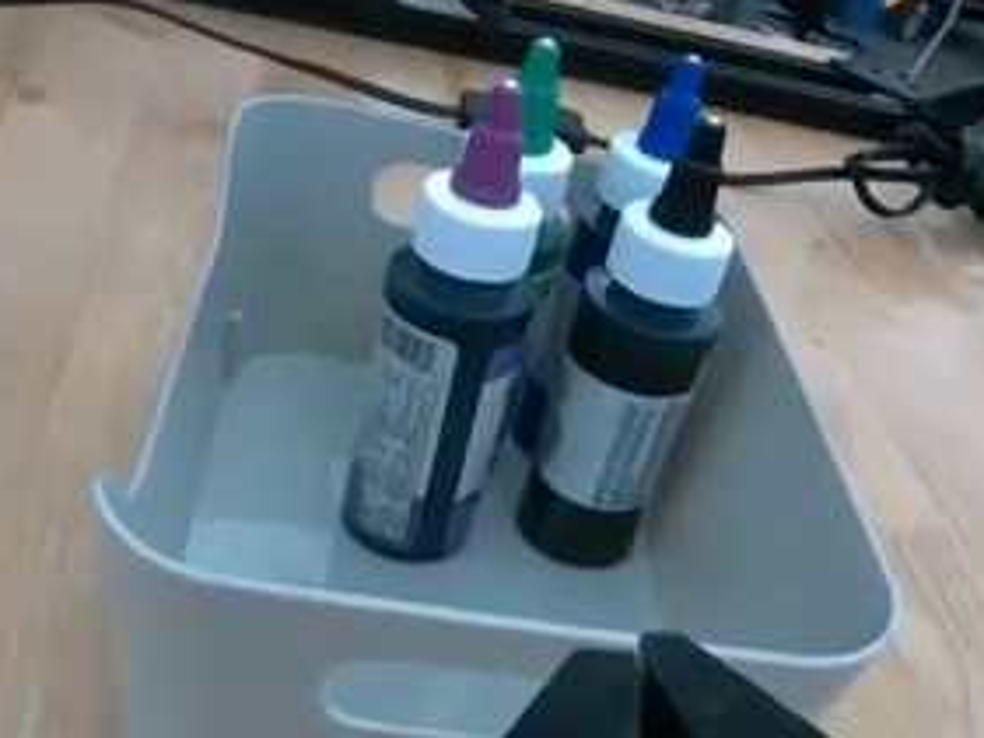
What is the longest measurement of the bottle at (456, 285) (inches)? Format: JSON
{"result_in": 4.6}
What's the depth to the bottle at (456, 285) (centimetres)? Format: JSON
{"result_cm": 25.0}
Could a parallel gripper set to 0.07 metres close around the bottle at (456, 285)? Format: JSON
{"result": true}
